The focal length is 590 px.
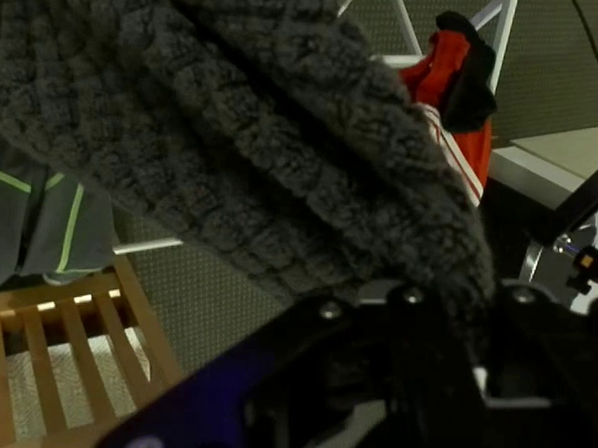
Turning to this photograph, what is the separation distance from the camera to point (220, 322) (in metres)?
2.06

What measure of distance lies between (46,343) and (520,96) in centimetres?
196.9

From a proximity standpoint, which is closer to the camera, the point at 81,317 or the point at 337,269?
the point at 337,269

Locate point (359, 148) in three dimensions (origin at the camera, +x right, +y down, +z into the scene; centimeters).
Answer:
(1.4, -1.8, 13.8)

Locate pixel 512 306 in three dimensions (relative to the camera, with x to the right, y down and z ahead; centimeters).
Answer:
(4.5, 1.8, 12.3)

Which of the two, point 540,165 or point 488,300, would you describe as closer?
point 488,300

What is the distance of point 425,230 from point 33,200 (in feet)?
1.82

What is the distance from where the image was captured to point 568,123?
253.4cm

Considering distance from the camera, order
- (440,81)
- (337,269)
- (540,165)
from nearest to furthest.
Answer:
1. (337,269)
2. (440,81)
3. (540,165)

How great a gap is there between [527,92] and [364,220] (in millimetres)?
2419

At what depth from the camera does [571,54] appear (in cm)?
233.9

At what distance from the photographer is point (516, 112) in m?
2.35

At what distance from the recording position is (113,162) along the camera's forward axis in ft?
0.52

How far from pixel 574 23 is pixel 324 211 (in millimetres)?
2512

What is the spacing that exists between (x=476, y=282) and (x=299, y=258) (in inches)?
1.86

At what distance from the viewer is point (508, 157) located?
223.9 cm

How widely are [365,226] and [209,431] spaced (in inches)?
2.73

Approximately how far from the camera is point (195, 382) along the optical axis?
10.1 centimetres

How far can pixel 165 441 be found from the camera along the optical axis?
88 mm

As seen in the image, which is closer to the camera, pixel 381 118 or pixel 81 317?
pixel 381 118

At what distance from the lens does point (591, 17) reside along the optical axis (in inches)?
90.49

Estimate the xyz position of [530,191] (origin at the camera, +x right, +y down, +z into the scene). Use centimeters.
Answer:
(85.3, -12.1, 211.9)

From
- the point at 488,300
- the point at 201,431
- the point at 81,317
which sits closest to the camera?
the point at 201,431
